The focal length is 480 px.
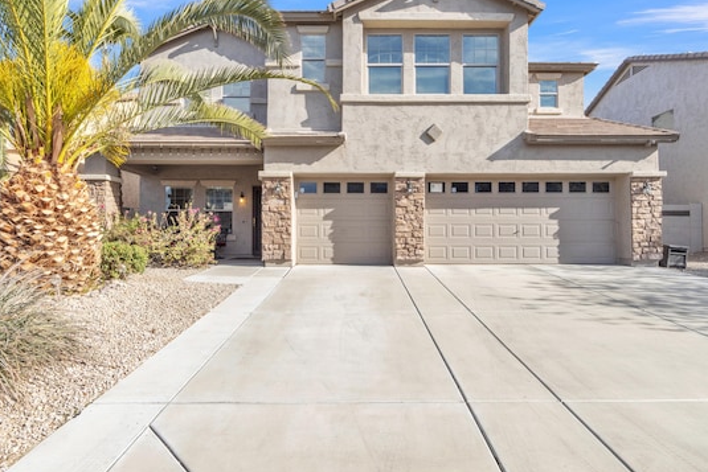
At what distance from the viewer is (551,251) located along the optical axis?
1365 cm

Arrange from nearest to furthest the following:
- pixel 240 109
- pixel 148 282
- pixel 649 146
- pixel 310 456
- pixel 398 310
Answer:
pixel 310 456 < pixel 398 310 < pixel 148 282 < pixel 649 146 < pixel 240 109

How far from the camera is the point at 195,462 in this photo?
335 centimetres

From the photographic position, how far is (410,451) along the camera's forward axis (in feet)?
11.4

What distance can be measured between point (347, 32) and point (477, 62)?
3.79 metres

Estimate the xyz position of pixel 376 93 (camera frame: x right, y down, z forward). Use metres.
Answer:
(0.64, -4.06, 13.46)

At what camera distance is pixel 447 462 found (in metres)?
3.33

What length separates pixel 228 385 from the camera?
4729 millimetres

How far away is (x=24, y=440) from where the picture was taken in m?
3.62

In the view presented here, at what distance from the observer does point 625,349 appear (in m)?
5.81

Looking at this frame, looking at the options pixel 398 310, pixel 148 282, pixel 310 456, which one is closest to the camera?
pixel 310 456

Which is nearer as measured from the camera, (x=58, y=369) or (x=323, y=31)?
(x=58, y=369)

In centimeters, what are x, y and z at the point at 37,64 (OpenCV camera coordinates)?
(-498, -271, 753)

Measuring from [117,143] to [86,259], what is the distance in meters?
2.82

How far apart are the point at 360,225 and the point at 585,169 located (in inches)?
257

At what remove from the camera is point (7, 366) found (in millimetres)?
4200

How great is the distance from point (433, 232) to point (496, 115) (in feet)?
12.1

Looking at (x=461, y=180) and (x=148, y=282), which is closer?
(x=148, y=282)

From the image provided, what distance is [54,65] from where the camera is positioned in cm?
762

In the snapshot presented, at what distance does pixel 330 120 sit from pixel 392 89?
6.50 ft

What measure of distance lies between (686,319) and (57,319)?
28.4ft

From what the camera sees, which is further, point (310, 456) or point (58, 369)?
point (58, 369)

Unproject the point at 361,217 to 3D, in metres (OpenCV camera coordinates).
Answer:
(0.23, -0.54, 13.74)
